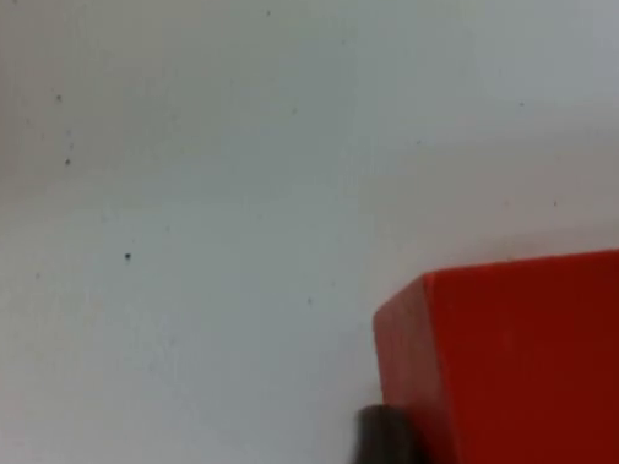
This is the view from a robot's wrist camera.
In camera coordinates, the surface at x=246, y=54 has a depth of 14 centimeters.
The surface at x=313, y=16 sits 14 centimeters from the camera.
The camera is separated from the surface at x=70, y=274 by 13 centimeters.
